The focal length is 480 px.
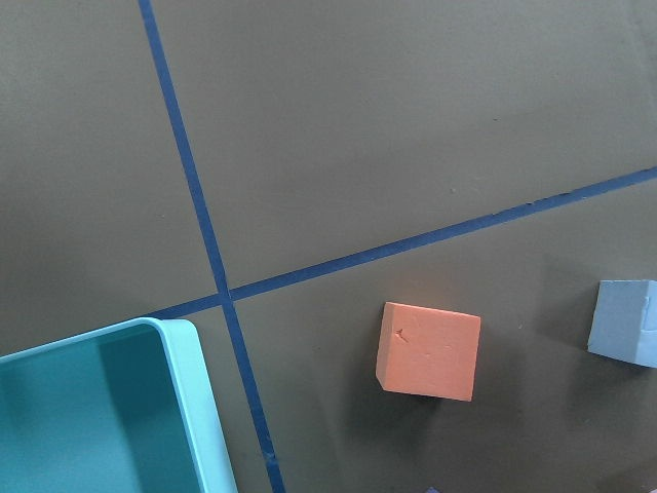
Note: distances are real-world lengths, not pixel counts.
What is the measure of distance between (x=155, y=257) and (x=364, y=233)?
173 mm

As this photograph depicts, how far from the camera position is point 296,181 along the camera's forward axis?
0.398 meters

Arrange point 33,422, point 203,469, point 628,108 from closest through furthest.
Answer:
1. point 203,469
2. point 33,422
3. point 628,108

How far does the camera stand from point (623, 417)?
395mm

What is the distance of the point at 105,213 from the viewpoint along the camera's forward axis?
1.285ft

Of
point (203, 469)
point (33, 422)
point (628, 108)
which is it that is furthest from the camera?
point (628, 108)

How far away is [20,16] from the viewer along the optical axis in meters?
0.399

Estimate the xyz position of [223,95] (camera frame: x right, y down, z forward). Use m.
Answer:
(-0.089, -0.129, 0.400)

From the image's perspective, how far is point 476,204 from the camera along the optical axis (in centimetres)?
40.1

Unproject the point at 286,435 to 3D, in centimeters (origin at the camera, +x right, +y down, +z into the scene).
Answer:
(-3.4, 15.1, 38.6)

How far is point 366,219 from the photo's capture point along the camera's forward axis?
1.307 ft

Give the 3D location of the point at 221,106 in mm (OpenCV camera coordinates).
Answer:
(-90, -120, 400)

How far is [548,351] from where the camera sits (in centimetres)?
39.6

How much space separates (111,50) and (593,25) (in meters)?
0.414

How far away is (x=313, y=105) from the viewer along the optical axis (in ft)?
1.320

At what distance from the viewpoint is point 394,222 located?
0.399 metres

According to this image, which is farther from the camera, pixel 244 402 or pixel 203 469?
pixel 244 402

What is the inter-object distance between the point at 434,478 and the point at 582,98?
0.343 m

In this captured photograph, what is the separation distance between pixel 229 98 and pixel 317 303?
18.7 centimetres

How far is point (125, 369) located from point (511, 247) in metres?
0.331

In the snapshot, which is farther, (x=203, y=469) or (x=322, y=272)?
(x=322, y=272)

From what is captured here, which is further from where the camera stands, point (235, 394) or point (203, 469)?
point (235, 394)

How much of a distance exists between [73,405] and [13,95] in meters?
0.260
